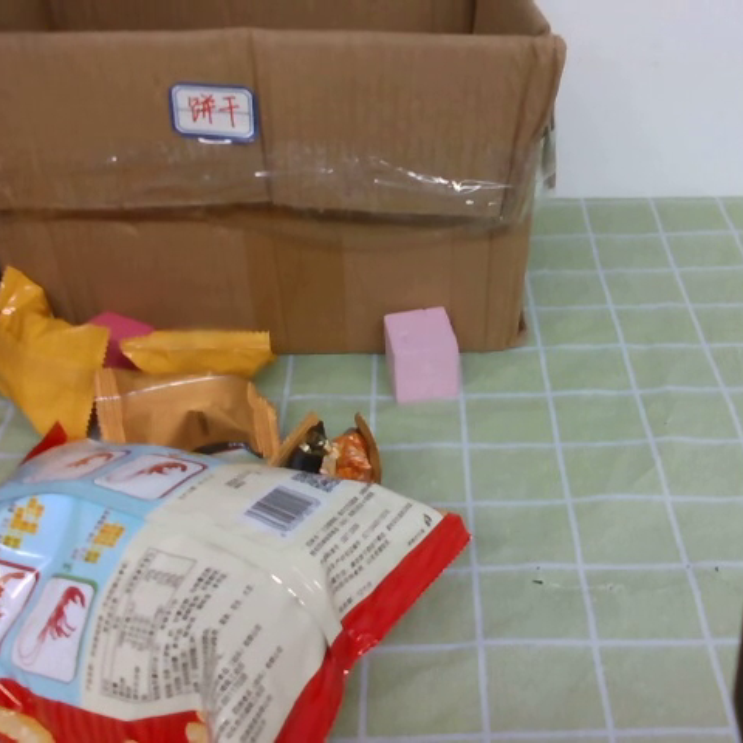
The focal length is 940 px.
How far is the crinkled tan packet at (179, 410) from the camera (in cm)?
48.3
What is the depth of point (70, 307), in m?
0.553
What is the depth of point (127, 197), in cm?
49.4
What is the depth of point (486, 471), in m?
0.508
